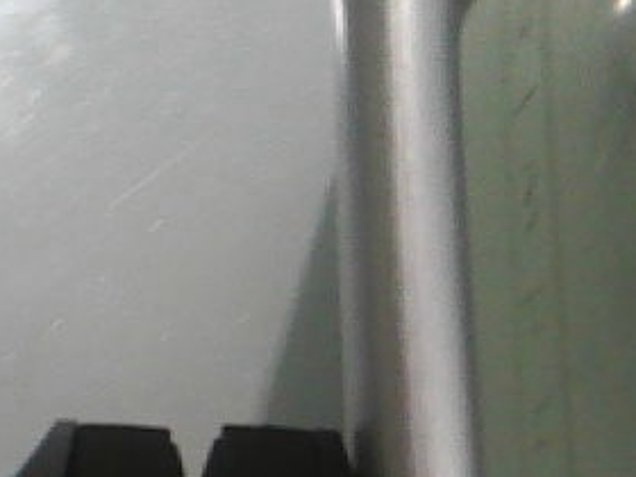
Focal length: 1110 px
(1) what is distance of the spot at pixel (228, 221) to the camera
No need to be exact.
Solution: 34 centimeters
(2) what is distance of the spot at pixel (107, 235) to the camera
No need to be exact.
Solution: 33 centimeters
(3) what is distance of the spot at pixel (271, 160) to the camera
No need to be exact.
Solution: 35 centimeters
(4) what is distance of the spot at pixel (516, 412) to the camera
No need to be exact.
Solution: 17 centimeters
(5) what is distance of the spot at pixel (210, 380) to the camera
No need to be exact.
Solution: 33 centimeters
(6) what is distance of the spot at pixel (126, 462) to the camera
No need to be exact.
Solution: 11 centimeters
